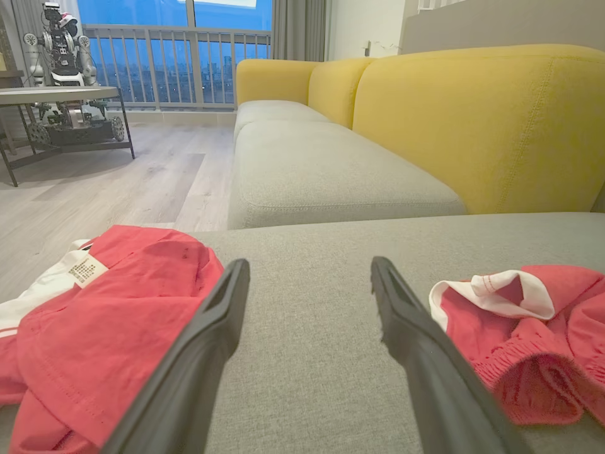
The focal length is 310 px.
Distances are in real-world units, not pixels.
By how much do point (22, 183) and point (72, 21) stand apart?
1671mm

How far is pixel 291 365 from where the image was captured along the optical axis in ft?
0.81

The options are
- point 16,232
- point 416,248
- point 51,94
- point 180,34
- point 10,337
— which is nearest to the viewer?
point 10,337

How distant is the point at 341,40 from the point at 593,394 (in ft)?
9.38

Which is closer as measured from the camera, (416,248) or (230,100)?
(416,248)

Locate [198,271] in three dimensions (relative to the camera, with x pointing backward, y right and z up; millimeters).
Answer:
(-320, -107, -45)

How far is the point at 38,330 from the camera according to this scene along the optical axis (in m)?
0.25

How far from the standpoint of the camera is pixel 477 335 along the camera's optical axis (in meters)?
0.26

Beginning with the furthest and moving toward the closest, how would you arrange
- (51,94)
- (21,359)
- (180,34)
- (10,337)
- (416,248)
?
(180,34) → (51,94) → (416,248) → (10,337) → (21,359)

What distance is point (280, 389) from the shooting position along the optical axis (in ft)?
0.76

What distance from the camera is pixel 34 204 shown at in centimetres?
136.5

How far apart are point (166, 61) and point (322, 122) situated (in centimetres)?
242.2

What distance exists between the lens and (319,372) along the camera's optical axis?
24.3 cm

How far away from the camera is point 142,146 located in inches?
90.23

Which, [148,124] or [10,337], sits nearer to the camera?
[10,337]

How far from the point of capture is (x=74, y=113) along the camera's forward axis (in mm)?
2249

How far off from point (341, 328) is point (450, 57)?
35.48 inches

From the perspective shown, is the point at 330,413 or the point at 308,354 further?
the point at 308,354

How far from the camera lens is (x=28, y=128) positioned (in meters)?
2.02

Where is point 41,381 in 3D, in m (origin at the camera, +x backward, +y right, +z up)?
(-0.198, -0.170, -0.100)

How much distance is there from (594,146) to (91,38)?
12.797 ft

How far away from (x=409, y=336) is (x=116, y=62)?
3908 millimetres

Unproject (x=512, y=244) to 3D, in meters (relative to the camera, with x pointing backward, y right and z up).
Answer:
(-0.428, 0.295, -0.025)
